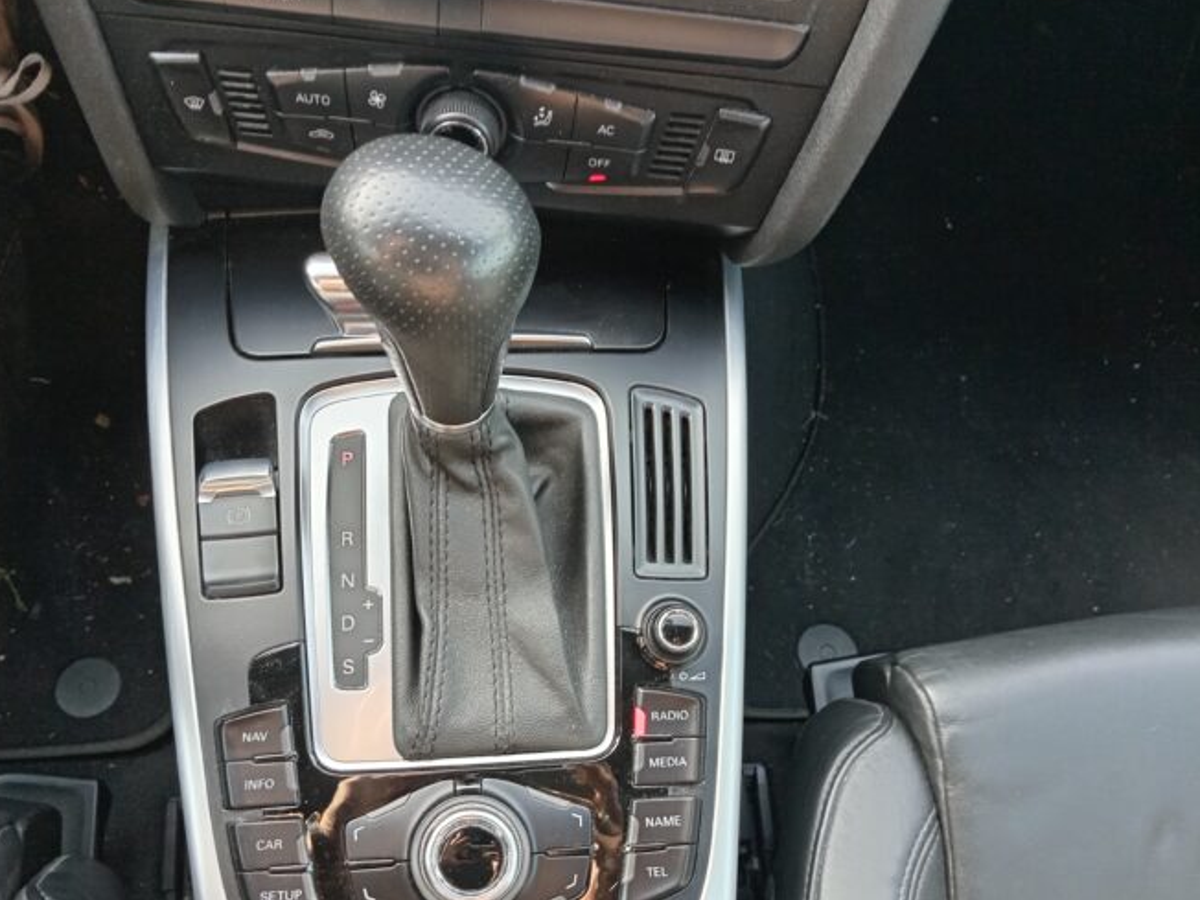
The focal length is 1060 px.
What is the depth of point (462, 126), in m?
0.365
